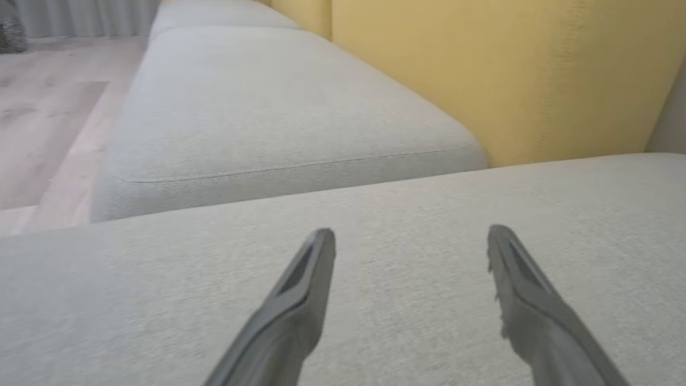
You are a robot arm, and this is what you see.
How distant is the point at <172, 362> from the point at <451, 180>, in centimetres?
29.5 centimetres

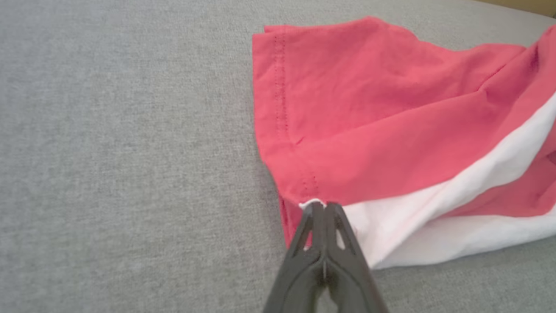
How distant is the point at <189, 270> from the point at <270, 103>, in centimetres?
9.2 centimetres

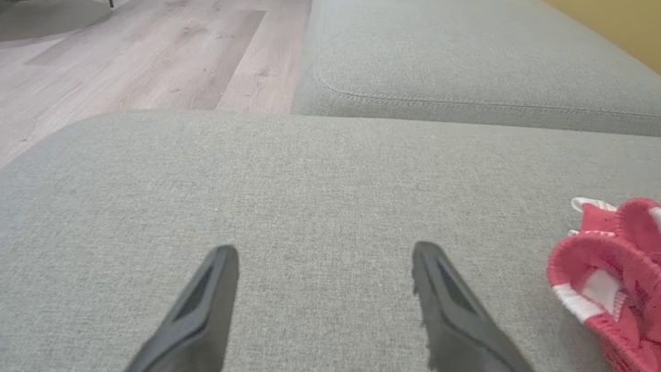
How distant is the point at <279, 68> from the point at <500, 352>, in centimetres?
160.9 centimetres

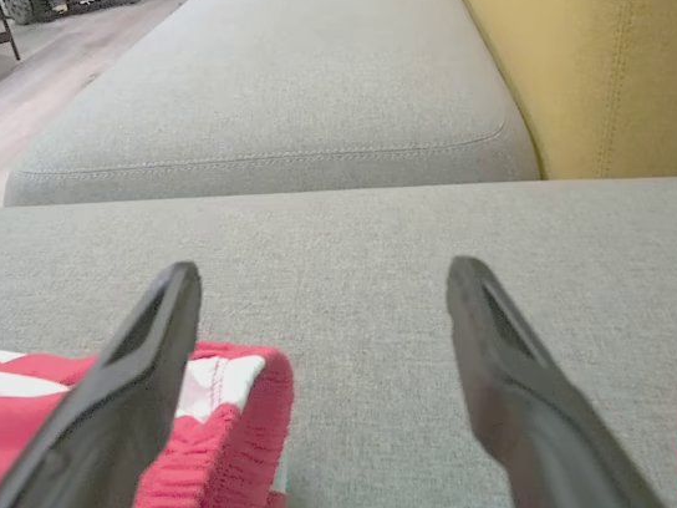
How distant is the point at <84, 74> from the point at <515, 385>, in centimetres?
231.7 centimetres

